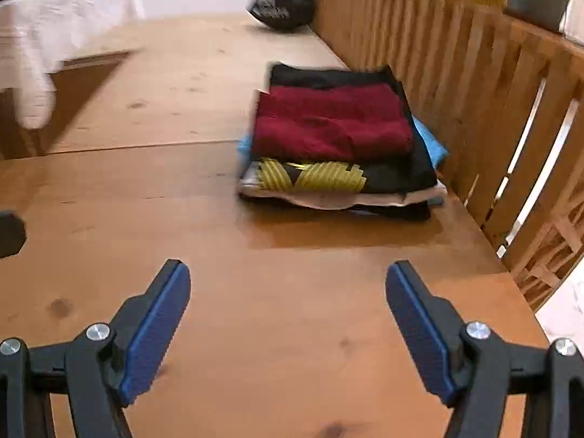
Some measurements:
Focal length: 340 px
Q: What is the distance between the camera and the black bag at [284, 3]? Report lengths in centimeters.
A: 116
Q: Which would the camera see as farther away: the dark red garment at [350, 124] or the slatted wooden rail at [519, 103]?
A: dark red garment
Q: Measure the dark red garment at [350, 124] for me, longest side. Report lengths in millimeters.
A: 214
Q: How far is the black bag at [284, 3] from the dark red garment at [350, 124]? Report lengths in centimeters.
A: 92
